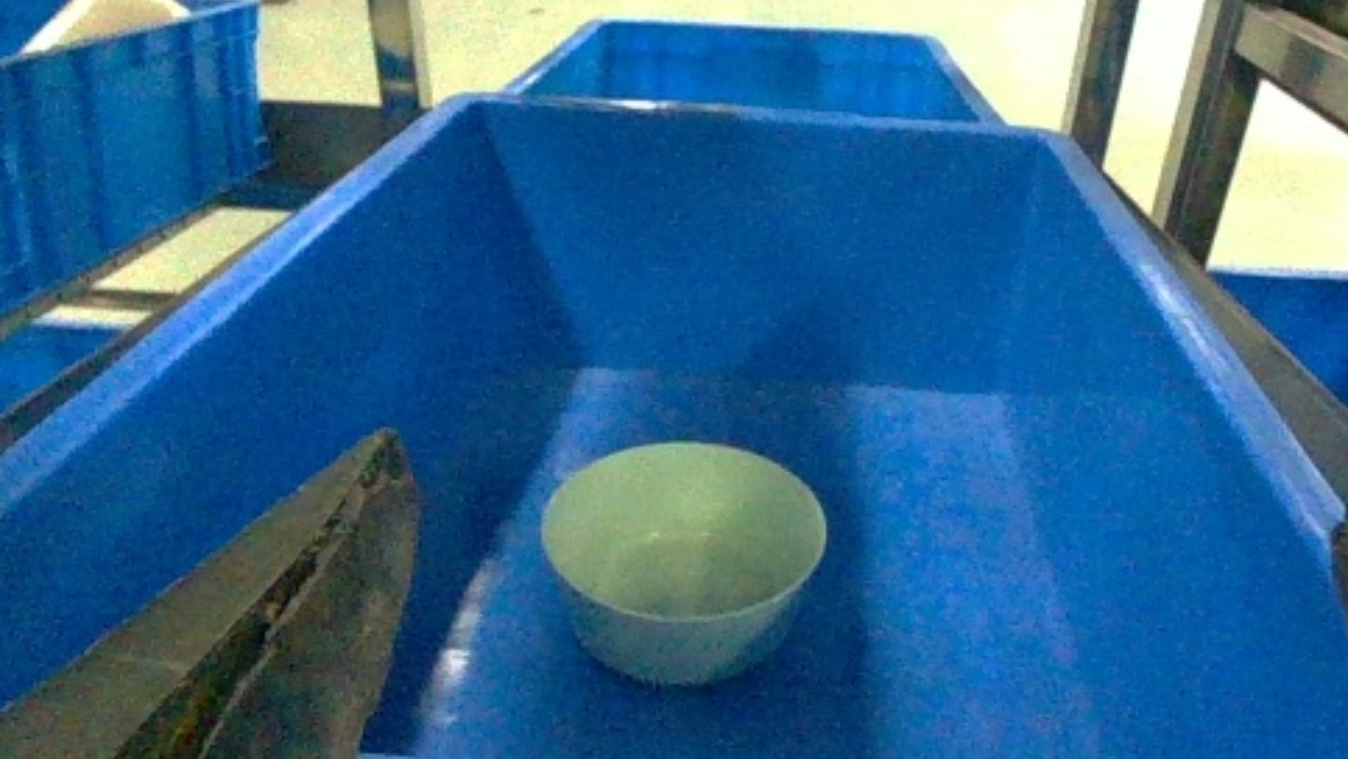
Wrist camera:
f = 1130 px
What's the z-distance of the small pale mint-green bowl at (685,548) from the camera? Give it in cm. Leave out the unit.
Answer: 52
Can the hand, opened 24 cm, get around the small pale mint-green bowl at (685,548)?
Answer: yes
